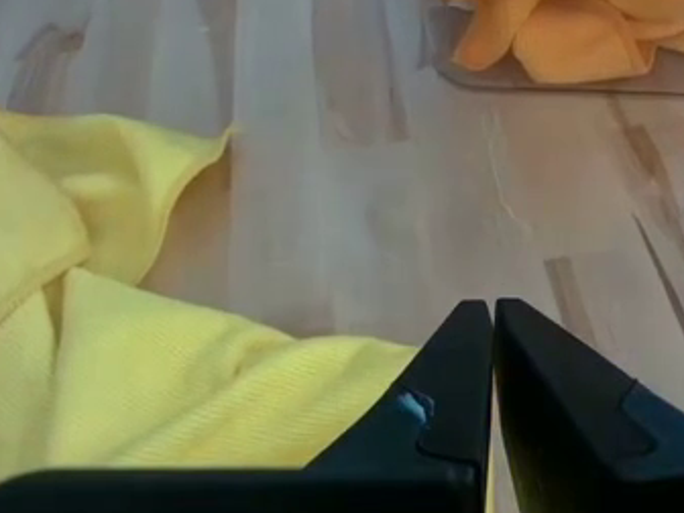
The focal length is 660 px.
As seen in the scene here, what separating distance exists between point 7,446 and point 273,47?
0.234 metres

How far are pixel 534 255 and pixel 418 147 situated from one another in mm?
81

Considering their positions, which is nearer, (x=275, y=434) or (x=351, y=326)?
(x=275, y=434)

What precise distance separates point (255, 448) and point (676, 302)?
16.5 cm

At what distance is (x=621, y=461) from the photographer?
0.058 metres

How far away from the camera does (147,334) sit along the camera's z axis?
25.8 cm

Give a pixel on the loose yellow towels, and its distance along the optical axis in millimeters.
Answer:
(100, 338), 254 millimeters

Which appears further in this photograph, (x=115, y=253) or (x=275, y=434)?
(x=115, y=253)

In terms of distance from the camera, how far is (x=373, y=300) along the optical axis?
0.893ft

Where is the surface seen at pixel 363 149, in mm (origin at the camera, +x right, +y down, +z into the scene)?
(11, -51, 319)

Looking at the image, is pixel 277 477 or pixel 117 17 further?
pixel 117 17

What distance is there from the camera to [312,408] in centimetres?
22.5

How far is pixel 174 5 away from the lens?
415mm

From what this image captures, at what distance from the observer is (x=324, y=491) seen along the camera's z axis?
0.120 feet

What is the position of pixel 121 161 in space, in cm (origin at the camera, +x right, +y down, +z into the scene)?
(-9.8, -4.3, 31.6)

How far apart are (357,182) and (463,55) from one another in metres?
0.085

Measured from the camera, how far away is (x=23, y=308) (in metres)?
0.267

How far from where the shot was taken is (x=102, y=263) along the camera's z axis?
296mm
